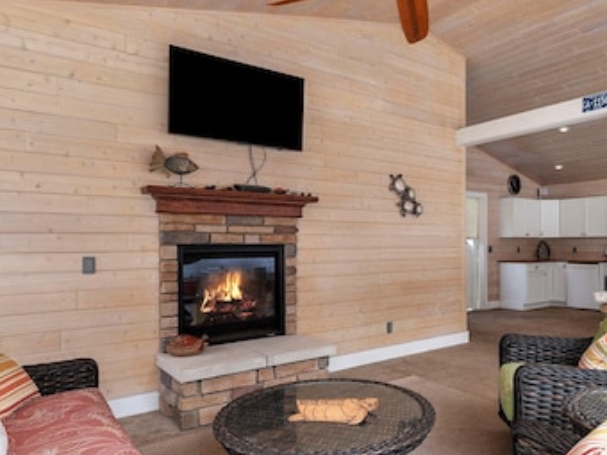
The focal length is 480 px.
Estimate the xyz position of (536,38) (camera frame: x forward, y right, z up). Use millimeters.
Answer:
(4536, 2340, 1892)

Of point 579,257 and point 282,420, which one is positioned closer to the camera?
point 282,420

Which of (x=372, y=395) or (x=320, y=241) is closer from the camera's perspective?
(x=372, y=395)

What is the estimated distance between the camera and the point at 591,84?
16.1 feet

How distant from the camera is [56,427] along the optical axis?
208cm

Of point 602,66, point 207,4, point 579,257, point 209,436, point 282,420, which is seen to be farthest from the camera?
point 579,257

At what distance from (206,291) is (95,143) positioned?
129 cm

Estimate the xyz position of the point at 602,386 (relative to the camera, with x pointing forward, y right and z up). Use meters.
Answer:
(1.95, 1.33, -0.71)

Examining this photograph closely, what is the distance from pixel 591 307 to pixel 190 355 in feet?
22.6

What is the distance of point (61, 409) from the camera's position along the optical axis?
226 centimetres

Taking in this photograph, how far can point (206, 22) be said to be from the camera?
12.9 ft

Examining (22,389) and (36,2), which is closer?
(22,389)

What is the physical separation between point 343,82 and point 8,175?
8.97ft

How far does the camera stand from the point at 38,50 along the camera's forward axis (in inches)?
132

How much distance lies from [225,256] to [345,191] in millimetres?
1300

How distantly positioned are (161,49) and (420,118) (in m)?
2.61

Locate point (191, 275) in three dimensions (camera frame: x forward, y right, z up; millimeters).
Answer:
(3831, -803, -368)

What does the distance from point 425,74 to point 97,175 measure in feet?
11.0

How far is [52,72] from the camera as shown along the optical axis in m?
3.40

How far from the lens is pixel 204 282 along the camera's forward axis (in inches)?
153

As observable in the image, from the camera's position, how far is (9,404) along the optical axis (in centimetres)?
232

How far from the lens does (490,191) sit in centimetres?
787

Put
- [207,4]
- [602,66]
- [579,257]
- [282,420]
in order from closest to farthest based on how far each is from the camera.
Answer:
[282,420] → [207,4] → [602,66] → [579,257]
